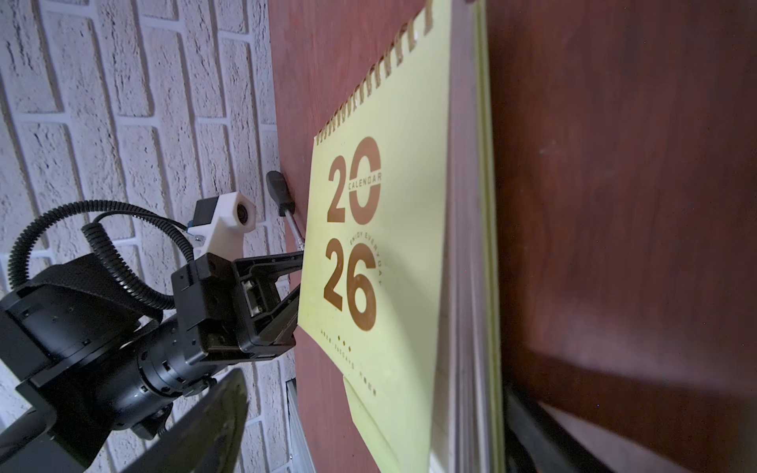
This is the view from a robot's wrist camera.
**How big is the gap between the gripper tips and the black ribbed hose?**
20.0 centimeters

